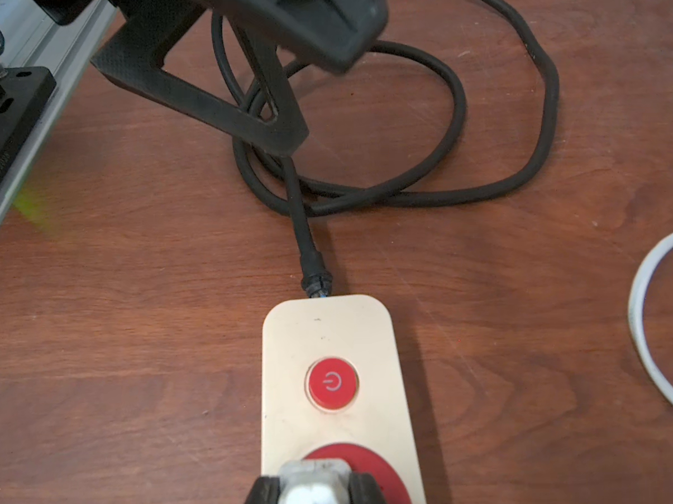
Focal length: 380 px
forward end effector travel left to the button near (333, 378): 3.0 cm
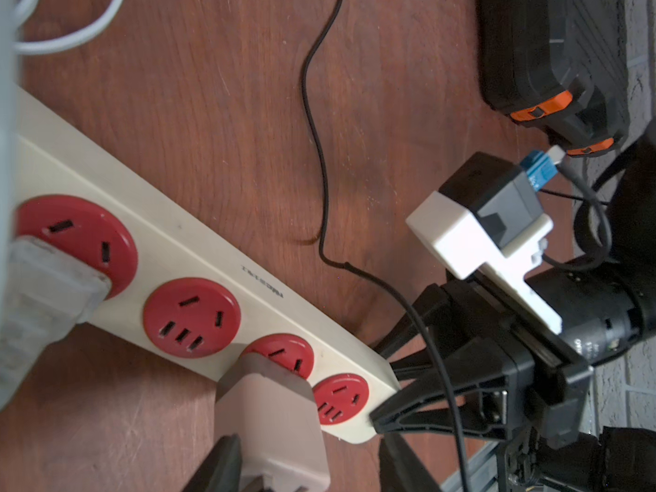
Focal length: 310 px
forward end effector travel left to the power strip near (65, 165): 2.8 cm
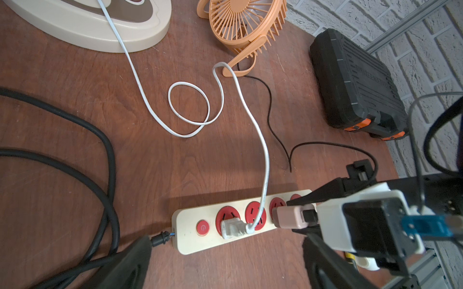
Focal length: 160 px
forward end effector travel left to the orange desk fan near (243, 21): 25.9 cm
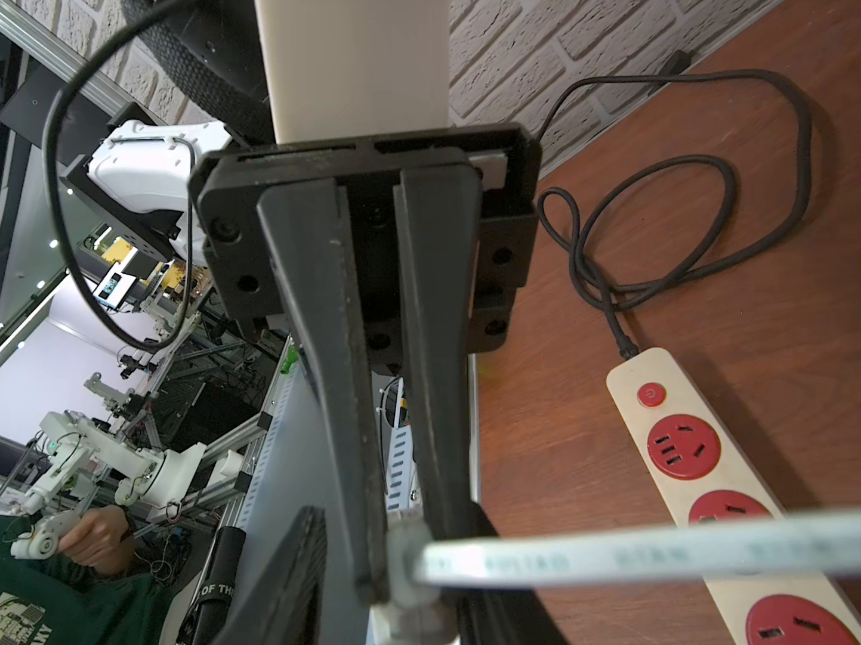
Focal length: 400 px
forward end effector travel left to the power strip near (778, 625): 3.7 cm
